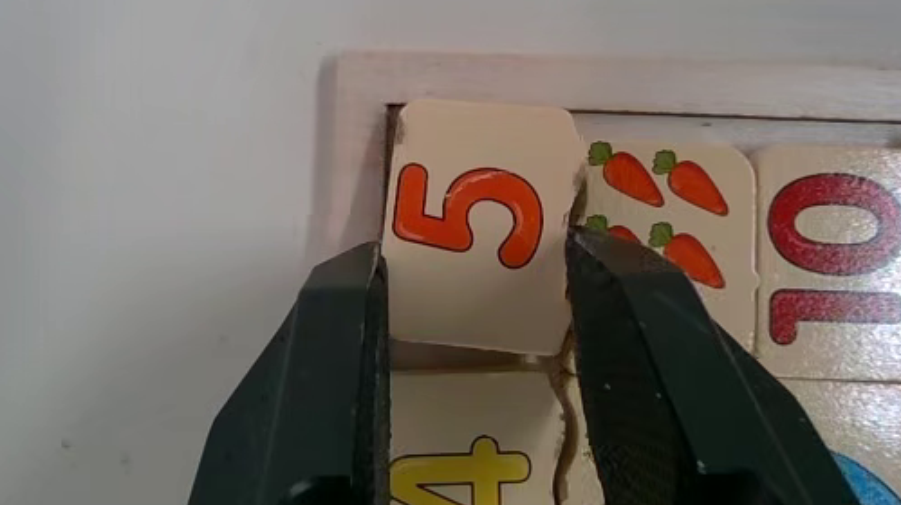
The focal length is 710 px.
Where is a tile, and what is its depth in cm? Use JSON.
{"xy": [847, 311], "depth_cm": 10.7}
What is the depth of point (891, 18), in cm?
11.3
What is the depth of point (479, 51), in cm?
11.3
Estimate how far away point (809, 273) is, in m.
0.108
